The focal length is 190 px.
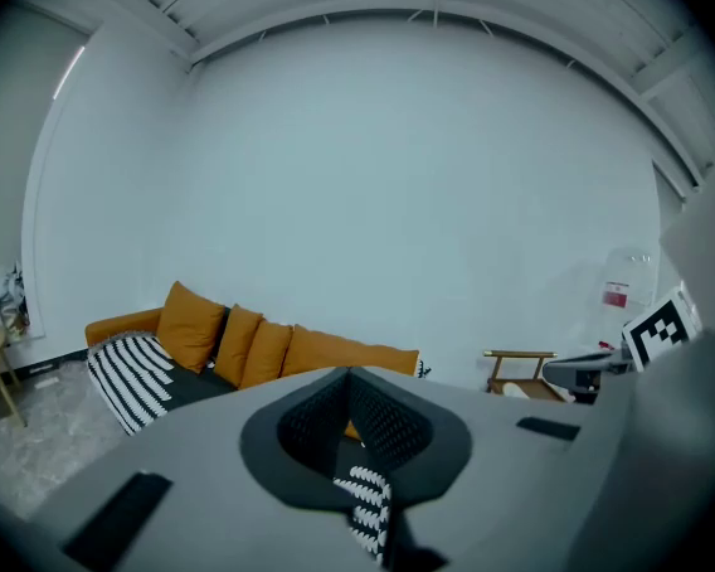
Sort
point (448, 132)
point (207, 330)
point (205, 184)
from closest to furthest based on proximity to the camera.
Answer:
point (448, 132), point (207, 330), point (205, 184)

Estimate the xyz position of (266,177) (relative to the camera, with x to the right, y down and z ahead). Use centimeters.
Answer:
(-45.1, -54.1, 80.6)

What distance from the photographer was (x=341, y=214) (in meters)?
0.783

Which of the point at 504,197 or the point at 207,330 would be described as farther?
the point at 207,330

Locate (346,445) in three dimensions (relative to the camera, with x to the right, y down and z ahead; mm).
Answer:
(-31, 564, 570)

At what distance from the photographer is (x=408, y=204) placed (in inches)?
29.24

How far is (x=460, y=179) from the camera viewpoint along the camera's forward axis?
0.697 m

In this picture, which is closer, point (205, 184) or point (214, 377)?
point (214, 377)

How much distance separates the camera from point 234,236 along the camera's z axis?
0.862 meters

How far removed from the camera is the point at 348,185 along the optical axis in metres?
0.764

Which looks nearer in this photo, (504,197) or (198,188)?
(504,197)

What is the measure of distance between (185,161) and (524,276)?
2076 mm

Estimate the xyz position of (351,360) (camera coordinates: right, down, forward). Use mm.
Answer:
(-19, 277, 684)

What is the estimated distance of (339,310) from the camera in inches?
32.66

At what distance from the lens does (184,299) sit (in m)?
0.823

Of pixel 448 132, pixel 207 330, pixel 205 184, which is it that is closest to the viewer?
pixel 448 132

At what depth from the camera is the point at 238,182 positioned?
0.828m

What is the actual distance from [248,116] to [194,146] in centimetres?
47.5

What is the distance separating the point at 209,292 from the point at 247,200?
0.559m

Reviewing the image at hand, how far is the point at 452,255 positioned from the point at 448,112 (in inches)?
26.89

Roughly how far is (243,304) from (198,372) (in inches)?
16.00

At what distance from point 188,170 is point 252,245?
0.812 metres

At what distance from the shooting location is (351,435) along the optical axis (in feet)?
2.004
